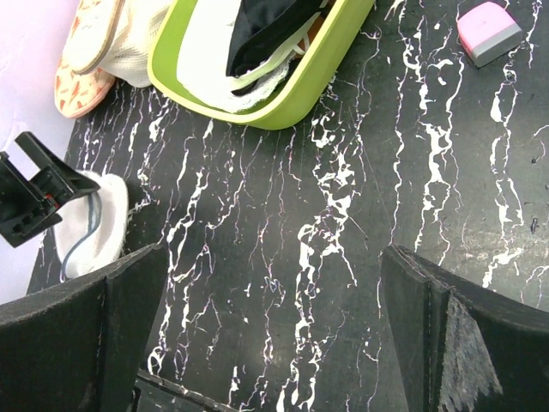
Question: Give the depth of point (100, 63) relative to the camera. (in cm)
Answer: It's 57.5 cm away.

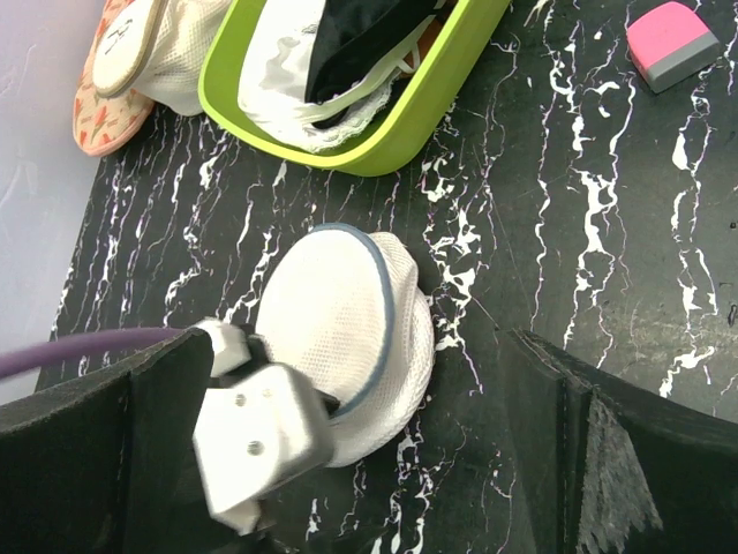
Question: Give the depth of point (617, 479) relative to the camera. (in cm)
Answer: It's 7.8 cm away.

